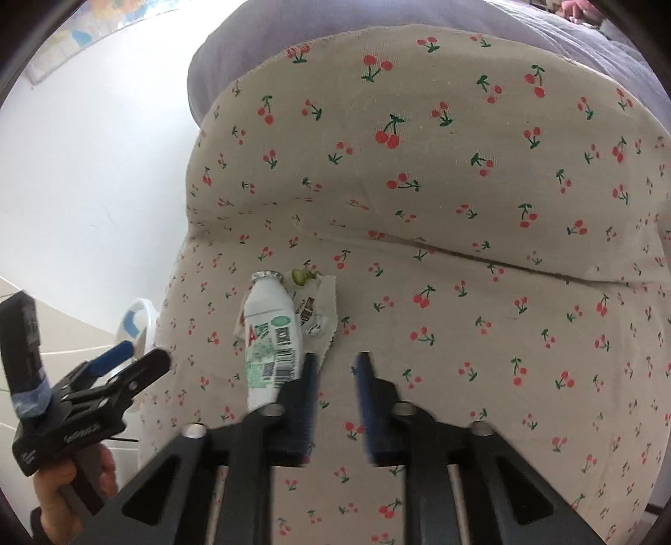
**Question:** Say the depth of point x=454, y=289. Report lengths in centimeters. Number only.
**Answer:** 17

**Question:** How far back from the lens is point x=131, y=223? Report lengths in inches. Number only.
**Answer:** 22

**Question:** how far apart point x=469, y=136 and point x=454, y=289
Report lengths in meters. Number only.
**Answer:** 0.11

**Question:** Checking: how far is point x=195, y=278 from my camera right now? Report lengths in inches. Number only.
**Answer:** 11

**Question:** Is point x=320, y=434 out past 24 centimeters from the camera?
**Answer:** No.

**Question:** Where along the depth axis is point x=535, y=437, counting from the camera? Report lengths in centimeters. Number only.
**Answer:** 11

